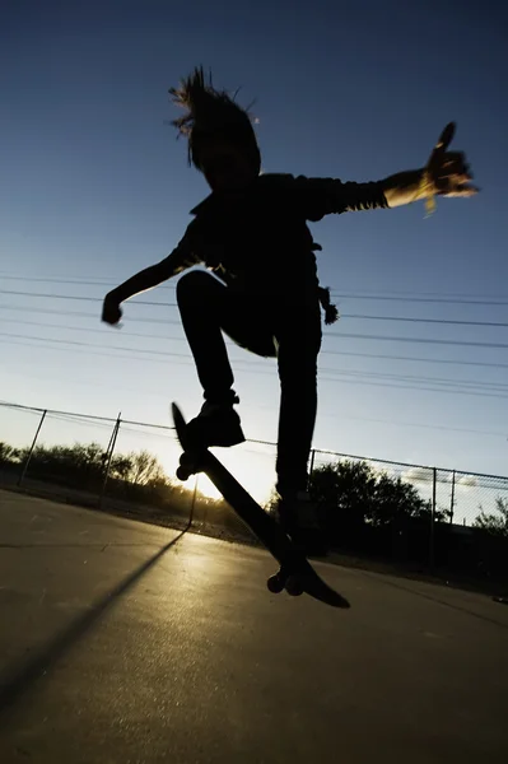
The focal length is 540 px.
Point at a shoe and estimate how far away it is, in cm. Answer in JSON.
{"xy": [302, 522], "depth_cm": 151.3}
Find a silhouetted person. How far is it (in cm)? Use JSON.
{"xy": [266, 275], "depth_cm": 166.1}
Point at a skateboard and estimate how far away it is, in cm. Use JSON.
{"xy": [256, 521], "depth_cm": 151.5}
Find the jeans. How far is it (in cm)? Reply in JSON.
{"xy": [266, 341], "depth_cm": 172.9}
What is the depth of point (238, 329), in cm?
170.3
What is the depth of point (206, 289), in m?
1.682
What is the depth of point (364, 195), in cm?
159.8
